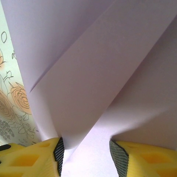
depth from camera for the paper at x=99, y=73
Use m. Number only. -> 0.068
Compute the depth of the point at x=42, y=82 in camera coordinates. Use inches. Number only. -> 3.5
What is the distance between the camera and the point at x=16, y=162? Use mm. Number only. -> 64
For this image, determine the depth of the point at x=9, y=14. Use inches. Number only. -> 3.1
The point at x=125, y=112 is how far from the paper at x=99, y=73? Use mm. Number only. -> 24
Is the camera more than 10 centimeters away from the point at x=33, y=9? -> No.
